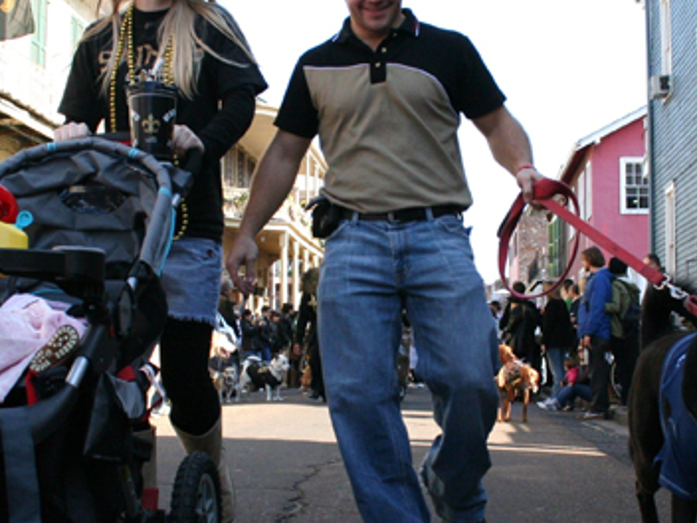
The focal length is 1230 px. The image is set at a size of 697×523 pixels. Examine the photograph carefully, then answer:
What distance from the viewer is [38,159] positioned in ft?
12.7

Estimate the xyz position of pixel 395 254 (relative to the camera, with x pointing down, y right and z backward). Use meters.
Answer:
(-0.02, 0.15, -3.99)

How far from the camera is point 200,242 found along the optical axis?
4.17 m

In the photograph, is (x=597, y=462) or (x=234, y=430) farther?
(x=234, y=430)

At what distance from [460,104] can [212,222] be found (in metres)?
0.95

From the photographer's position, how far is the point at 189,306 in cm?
403

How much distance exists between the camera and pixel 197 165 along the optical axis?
387 cm

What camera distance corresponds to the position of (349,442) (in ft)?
13.0

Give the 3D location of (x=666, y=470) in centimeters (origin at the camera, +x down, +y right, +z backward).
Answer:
(61, 93, -353)

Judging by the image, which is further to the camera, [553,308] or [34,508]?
[553,308]

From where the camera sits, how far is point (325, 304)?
4.07 m

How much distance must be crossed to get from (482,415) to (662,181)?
25.0 metres

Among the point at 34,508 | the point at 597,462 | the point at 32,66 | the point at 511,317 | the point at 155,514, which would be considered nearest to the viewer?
the point at 34,508

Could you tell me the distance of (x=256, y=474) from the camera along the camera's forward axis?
707 centimetres

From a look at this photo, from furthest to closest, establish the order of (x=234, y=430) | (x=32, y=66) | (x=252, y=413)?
(x=32, y=66)
(x=252, y=413)
(x=234, y=430)

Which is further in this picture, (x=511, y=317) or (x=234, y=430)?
(x=511, y=317)

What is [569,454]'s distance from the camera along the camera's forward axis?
29.2 ft

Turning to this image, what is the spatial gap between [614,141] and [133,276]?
39.3 meters

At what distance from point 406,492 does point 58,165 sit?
1.52 m

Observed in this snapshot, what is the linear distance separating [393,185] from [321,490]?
9.03 ft

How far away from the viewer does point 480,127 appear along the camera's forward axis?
14.1 feet

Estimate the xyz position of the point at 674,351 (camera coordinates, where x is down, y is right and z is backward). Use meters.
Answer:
(0.28, 1.01, -3.76)

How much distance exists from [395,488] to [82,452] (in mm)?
1180
